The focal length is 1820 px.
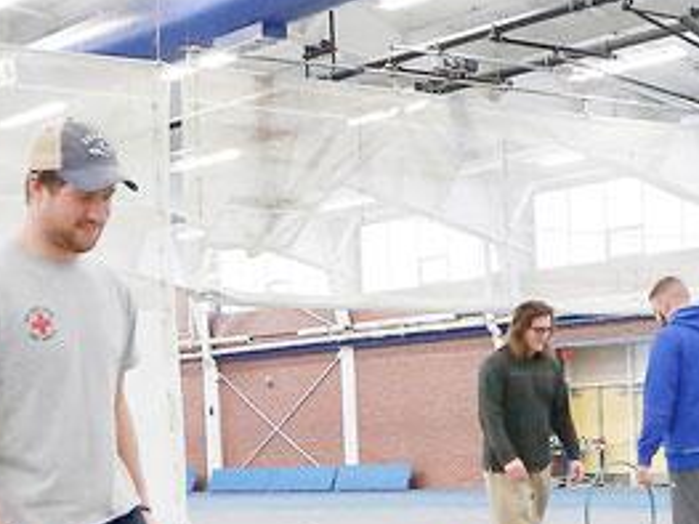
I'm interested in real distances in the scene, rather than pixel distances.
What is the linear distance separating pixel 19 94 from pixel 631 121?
5.75 m

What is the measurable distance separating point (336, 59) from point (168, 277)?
4054 mm

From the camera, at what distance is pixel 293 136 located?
16342 millimetres

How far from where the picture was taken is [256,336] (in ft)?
112

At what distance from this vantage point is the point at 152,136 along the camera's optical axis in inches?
632

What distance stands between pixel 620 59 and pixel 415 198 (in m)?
5.38

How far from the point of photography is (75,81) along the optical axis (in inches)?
621

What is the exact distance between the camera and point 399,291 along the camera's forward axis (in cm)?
1873

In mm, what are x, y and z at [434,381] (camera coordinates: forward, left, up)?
(30495, -1477, -2012)

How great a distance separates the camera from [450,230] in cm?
1687

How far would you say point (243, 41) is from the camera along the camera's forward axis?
1851cm

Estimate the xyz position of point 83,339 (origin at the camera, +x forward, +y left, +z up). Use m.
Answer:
(3.62, 0.51, -0.15)

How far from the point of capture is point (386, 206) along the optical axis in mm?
17089

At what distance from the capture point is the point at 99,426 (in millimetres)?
3596

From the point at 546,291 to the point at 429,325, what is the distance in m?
12.6

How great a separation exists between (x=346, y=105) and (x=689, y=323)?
8709mm

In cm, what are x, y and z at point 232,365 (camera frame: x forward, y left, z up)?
(3541, 217, -201)
